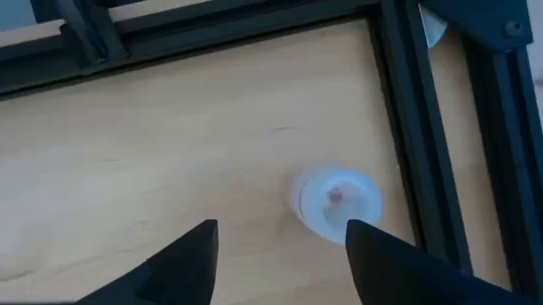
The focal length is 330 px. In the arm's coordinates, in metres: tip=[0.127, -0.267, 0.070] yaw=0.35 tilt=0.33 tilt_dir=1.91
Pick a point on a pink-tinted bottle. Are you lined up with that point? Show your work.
Pink-tinted bottle: at (336, 201)
Spot straight below the gripper: (274, 206)
Error right in the image ≈ 0.023 m
Error up in the image ≈ 0.009 m
Image right, in the arm's axes = (cos(yaw), sin(yaw)) = (cos(0.35), sin(0.35)) = (0.939, 0.343)
Image up, in the arm's axes = (-sin(yaw), cos(yaw)) = (-0.343, 0.939)
Move = error right × image right + error up × image up = 0.023 × (0.939, 0.343) + 0.009 × (-0.343, 0.939) = (0.019, 0.016) m
New position = tip + move = (0.127, -0.267) + (0.019, 0.016) = (0.146, -0.251) m
Distance to move = √(0.019² + 0.016²) = 0.025 m
Lined up (within 0.02 m)? 0.025 ≥ 0.02, so no
